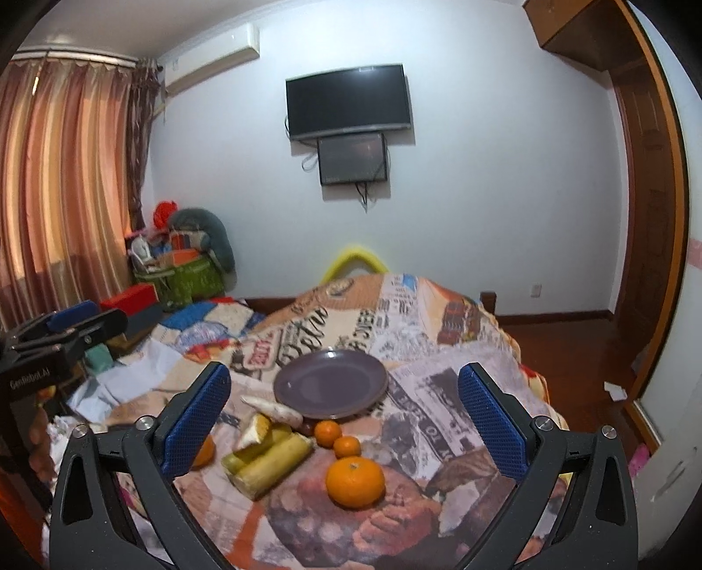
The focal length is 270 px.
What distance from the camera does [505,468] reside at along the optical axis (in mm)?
65

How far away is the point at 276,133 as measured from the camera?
1.511 metres

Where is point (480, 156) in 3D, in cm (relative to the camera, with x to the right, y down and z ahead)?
(82.4, -80.6, 133.6)

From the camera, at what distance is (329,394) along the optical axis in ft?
1.383

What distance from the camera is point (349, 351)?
0.525 metres

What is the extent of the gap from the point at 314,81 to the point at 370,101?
0.377 meters

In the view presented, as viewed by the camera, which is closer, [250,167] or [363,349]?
[363,349]

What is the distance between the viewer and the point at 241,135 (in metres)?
1.547

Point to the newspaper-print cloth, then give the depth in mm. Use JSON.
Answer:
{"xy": [443, 408], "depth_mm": 373}

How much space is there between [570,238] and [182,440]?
211.2 centimetres

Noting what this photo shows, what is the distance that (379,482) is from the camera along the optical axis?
0.747 ft

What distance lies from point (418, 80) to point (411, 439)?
177.5 centimetres

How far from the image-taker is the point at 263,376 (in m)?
0.474

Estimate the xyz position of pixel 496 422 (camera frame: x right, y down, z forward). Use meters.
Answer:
(0.054, 0.046, 0.077)

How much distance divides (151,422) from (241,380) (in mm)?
435

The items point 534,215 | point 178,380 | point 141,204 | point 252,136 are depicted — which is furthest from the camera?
point 141,204

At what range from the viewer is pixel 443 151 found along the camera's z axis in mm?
1375

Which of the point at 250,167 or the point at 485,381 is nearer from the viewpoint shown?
the point at 485,381
